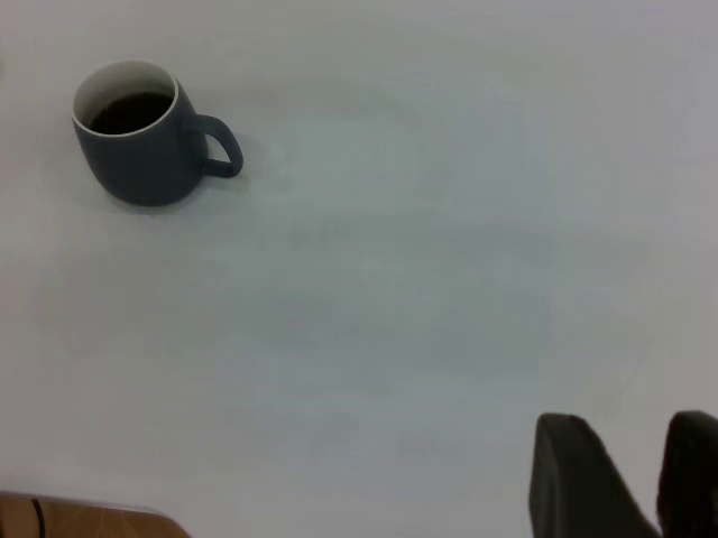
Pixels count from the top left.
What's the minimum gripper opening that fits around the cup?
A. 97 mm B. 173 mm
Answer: A
